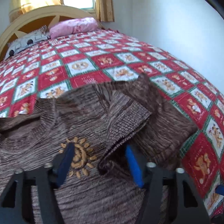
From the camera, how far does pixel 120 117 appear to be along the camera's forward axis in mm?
144

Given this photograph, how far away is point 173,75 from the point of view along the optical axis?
0.317m

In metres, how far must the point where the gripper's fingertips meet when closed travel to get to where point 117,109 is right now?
0.058

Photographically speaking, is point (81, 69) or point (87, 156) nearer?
point (87, 156)

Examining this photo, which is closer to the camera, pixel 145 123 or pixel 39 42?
pixel 145 123

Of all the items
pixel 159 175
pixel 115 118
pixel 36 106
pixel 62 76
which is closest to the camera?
pixel 159 175

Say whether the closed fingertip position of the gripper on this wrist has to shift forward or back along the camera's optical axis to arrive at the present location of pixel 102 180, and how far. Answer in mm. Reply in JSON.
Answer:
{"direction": "back", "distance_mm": 24}

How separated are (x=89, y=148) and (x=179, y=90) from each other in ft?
0.891

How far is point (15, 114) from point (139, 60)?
0.437 m

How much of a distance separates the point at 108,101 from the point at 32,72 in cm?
34.4

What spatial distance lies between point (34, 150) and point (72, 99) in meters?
0.110

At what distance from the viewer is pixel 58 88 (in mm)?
232

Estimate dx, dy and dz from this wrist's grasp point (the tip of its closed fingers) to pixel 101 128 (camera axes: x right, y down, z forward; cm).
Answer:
(0.0, -1.8, 2.0)

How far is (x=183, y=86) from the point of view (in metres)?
0.270

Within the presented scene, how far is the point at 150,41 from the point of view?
4.552 ft

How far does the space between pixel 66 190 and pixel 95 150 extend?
0.066 metres

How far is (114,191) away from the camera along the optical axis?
9.6cm

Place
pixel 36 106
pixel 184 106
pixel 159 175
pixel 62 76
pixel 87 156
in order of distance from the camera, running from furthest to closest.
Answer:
pixel 62 76 → pixel 184 106 → pixel 36 106 → pixel 87 156 → pixel 159 175

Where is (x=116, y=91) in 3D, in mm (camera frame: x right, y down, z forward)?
(8, -36, 181)

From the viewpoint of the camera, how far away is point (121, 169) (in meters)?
0.102

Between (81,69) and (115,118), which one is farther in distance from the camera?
(81,69)

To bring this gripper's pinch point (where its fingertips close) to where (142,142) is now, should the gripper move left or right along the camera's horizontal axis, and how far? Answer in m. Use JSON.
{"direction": "right", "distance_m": 0.055}

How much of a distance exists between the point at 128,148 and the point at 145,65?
1.058 feet

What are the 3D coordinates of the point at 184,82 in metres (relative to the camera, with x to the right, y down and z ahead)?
(0.254, -0.103, 0.292)

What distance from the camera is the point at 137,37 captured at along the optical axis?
1.550 m

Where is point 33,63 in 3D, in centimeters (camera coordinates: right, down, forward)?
(-36.7, -24.6, 36.4)

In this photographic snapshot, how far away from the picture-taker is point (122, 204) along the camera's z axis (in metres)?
0.085
